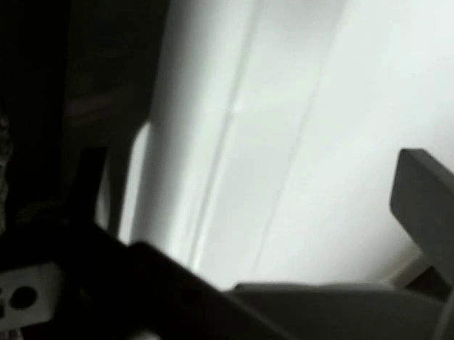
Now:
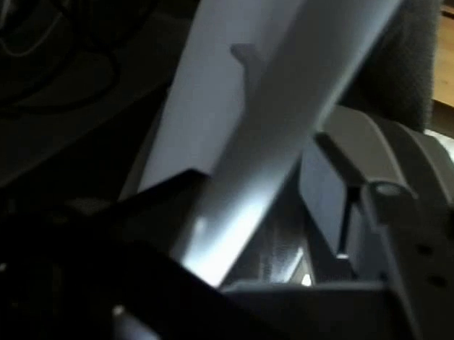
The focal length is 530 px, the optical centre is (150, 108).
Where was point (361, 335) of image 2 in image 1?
on the gripper
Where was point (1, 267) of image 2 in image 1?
on the gripper
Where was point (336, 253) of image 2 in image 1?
on the gripper
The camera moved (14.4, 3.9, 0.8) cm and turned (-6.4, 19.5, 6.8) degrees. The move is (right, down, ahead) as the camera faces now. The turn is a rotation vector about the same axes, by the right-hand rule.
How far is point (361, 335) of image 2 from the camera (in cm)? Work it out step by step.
Same point in image 1: it moves with the camera, so can't triangulate
Depth ≈ 8.4 cm
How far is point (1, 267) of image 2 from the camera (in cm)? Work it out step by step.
Same point in image 1: it moves with the camera, so can't triangulate
Depth ≈ 9.9 cm
